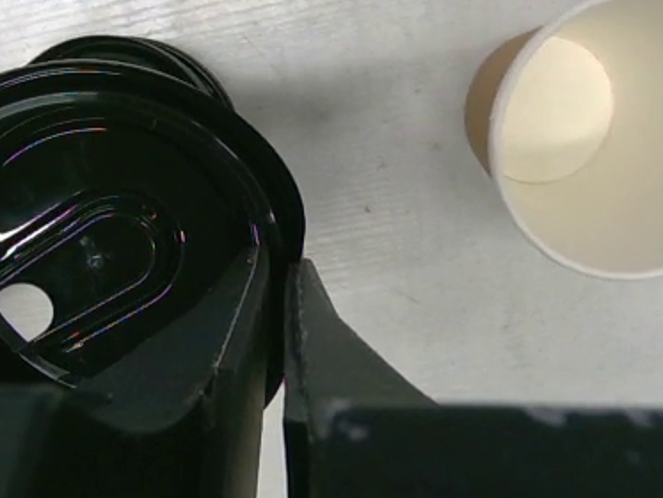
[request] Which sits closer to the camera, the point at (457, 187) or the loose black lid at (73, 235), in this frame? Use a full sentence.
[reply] Of the point at (457, 187) and the loose black lid at (73, 235), the shallower in depth is the loose black lid at (73, 235).
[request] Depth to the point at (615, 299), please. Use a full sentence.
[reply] From the viewpoint of this photo, the point at (615, 299) is 32.0 centimeters away.
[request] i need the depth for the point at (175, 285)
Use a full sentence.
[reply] The depth at the point at (175, 285) is 15.4 centimeters.
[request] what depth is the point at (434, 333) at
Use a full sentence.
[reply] Relative to the camera, the point at (434, 333) sits at a depth of 32.1 centimeters.
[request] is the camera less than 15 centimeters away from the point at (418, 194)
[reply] no
